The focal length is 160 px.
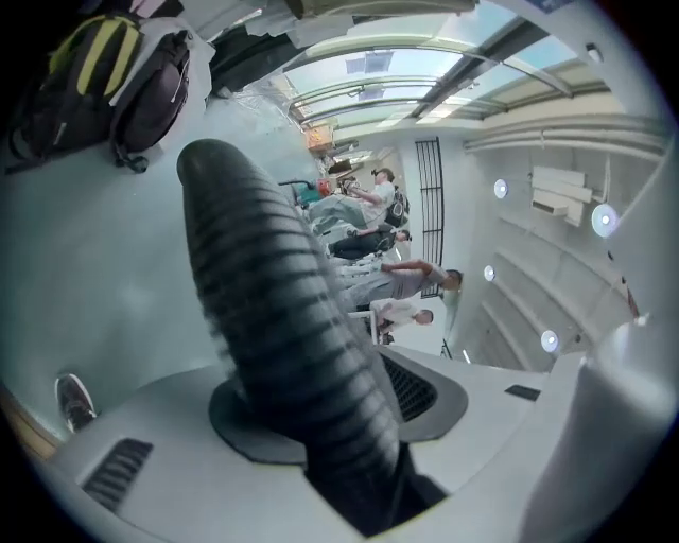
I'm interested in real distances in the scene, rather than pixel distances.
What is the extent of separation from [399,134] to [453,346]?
402.53 inches

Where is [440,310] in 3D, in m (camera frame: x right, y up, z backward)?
(4.097, -1.684, -5.708)

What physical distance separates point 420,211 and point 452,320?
18.994ft

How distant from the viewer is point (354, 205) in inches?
74.80

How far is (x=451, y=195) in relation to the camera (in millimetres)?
4635

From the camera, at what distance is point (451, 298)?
6444mm

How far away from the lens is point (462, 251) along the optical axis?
5.523 meters

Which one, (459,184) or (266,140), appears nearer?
(266,140)

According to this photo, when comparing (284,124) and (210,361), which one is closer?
(210,361)

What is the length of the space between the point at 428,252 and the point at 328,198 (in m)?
5.332

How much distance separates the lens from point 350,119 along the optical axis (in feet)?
8.858

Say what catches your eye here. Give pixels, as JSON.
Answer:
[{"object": "hose", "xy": [281, 328]}]

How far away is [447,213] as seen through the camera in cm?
495.7

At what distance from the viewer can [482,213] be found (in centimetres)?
464.5

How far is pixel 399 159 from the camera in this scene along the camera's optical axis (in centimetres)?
445.2

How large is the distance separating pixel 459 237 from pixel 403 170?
10.918 feet

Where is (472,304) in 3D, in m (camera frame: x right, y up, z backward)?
(6.622, -1.811, -6.486)

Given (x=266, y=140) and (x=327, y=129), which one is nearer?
(x=266, y=140)
